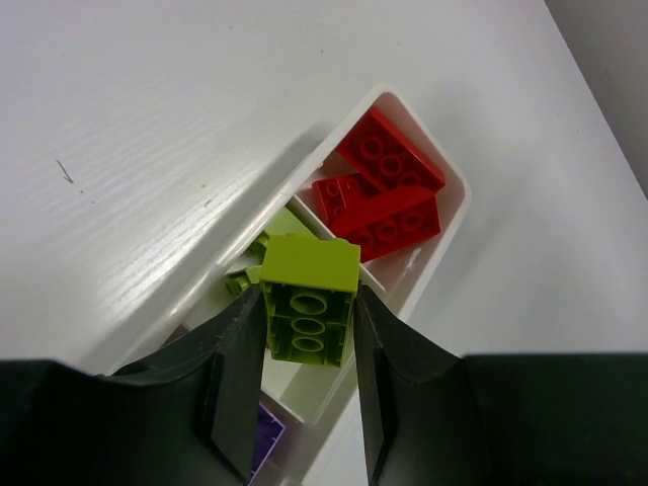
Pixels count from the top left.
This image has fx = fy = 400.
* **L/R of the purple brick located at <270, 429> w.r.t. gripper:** Left
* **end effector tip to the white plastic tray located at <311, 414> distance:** 9 cm
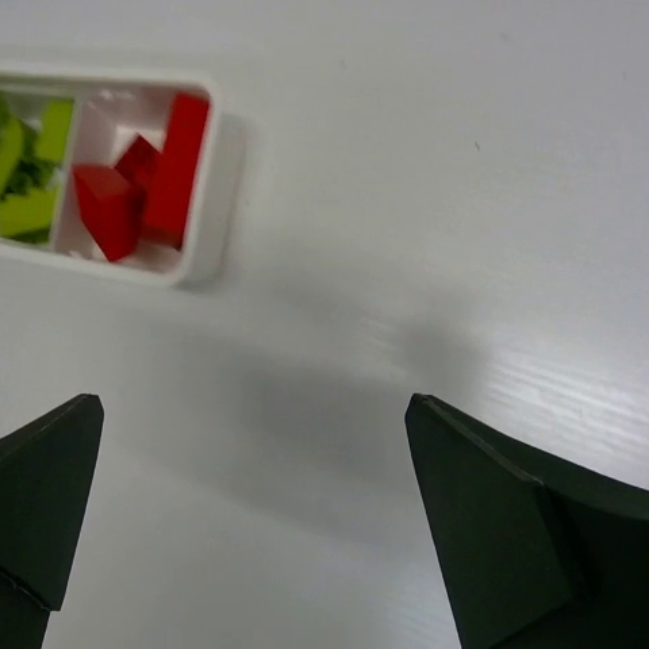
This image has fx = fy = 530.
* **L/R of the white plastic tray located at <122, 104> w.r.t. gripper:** Left
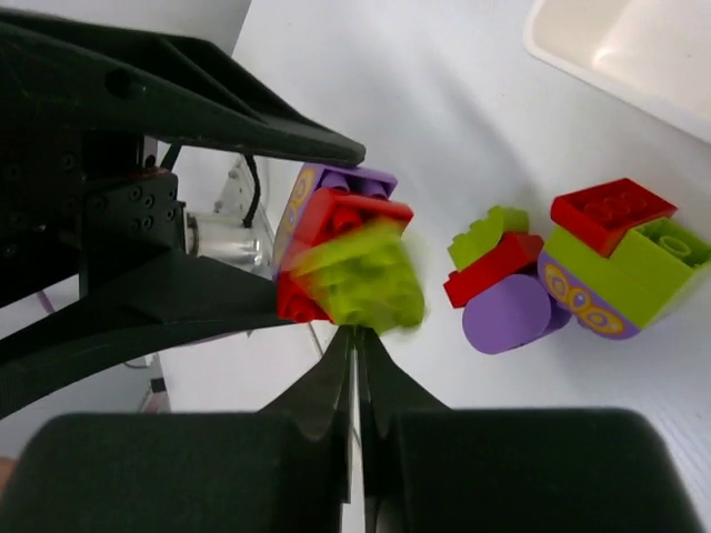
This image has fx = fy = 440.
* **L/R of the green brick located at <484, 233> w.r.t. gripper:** Right
